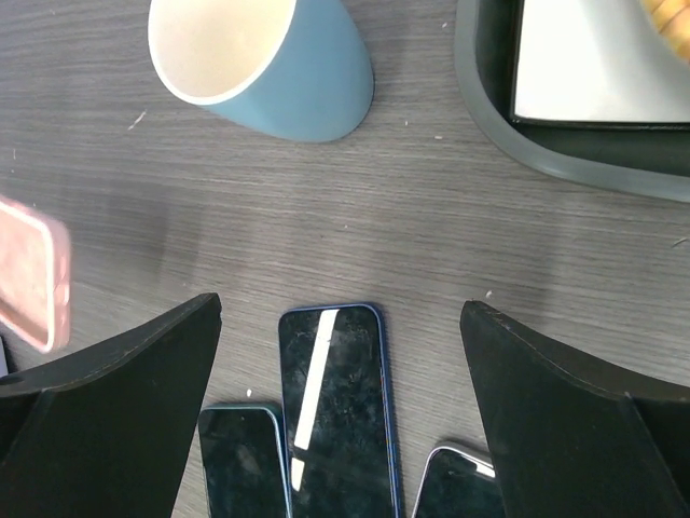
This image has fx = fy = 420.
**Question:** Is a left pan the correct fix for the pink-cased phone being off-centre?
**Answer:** Yes

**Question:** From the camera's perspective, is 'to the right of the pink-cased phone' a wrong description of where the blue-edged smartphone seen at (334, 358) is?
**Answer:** No

